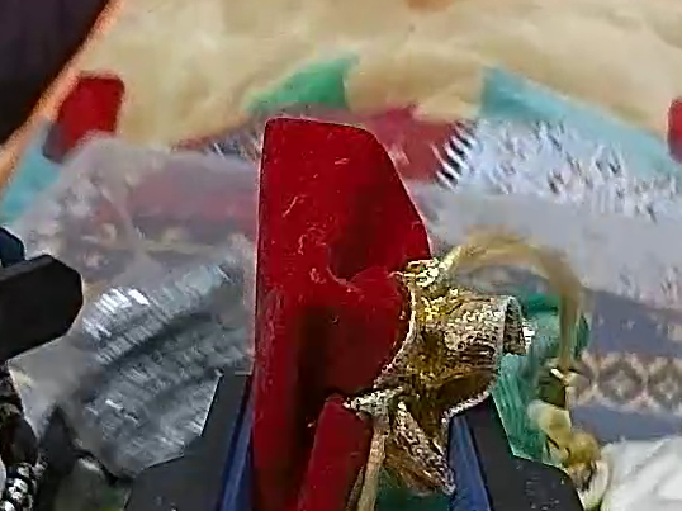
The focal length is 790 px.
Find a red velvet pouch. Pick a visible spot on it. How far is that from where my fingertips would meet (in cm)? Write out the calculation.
Where the fingertips would meet: at (349, 430), depth: about 12.9 cm
Red velvet pouch: at (335, 233), depth: about 11.5 cm
Forward = object depth - fingertip depth = 11.5 - 12.9 = -1.4 cm
Right of the fingertips: about -0.2 cm
Down from the fingertips: about -3.4 cm
Straight-line distance = sqrt(forward^2 + right^2 + down^2) = sqrt((-1.4)^2 + (-0.2)^2 + (-3.4)^2) = 3.7 cm
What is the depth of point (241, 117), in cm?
61.7
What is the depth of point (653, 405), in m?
0.25
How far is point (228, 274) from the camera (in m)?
0.22
